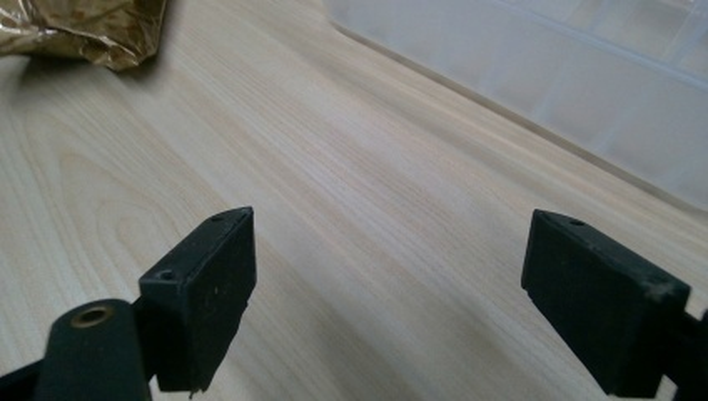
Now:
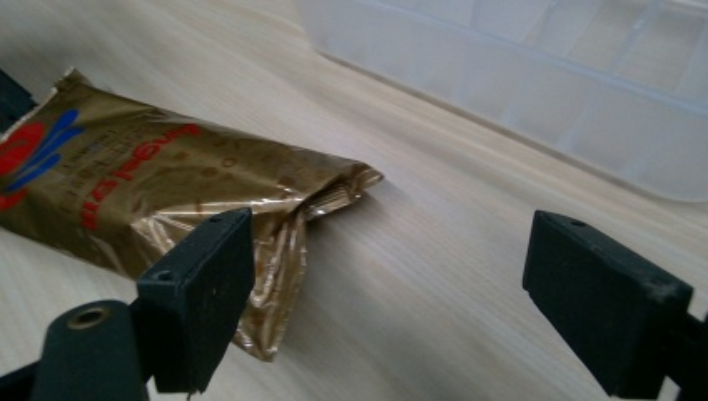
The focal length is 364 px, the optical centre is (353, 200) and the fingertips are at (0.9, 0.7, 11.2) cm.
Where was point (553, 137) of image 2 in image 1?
[586, 138]
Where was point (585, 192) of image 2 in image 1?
[614, 198]
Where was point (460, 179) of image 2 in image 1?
[482, 173]
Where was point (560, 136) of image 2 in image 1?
[594, 137]
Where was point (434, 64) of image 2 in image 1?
[466, 46]
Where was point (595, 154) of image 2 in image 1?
[631, 159]
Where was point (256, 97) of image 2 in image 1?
[263, 67]
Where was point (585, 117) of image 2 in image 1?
[628, 118]
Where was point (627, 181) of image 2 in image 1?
[660, 189]
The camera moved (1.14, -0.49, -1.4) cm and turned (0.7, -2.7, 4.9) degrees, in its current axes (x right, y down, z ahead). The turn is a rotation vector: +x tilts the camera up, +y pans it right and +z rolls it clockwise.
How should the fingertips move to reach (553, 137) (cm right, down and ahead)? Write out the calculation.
Match in image 1: (586, 138)
Lens distortion: small
Corrected for the turn = (586, 138) rotated by (-0.7, 2.7, -4.9) degrees = (604, 120)
Disparity in x = 604 - 553 = 51 px
Pixels from centre = 604 - 353 = 251 px
Depth = (focal length * move right - pixels from centre * move ahead) / disparity = (364 * 1.14 - 251 * (-1.4)) / 51 = (414.96 - (-351.4)) / 51 = 766.36 / 51 = 15.0 cm
Right of the camera = (x - centre x) * depth / focal length = (553 - 353) * 15.0 / 364 = 8.2 cm
Down from the camera = (y - centre y) * depth / focal length = (137 - 200) * 15.0 / 364 = -2.6 cm
From the fingertips = (right, down, depth) - fingertips = (8.2, -2.6, 15.0) - (0.9, 0.7, 11.2) = (7.3, -3.3, 3.8) cm
Would closing now pinch that exact spot? no
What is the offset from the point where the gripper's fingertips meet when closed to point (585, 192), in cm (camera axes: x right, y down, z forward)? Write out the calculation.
Match in image 1: (614, 198)
Lens distortion: small
Corrected for the turn = (614, 198) rotated by (-0.7, 2.7, -4.9) degrees = (640, 179)
Disparity in x = 640 - 585 = 55 px
Pixels from centre = 640 - 353 = 287 px
Depth = (focal length * move right - pixels from centre * move ahead) / disparity = (364 * 1.14 - 287 * (-1.4)) / 55 = (414.96 - (-401.8)) / 55 = 816.76 / 55 = 14.9 cm
Right of the camera = (x - centre x) * depth / focal length = (585 - 353) * 14.9 / 364 = 9.5 cm
Down from the camera = (y - centre y) * depth / focal length = (192 - 200) * 14.9 / 364 = -0.3 cm
From the fingertips = (right, down, depth) - fingertips = (9.5, -0.3, 14.9) - (0.9, 0.7, 11.2) = (8.6, -1.0, 3.7) cm
Would closing now pinch that exact spot? no
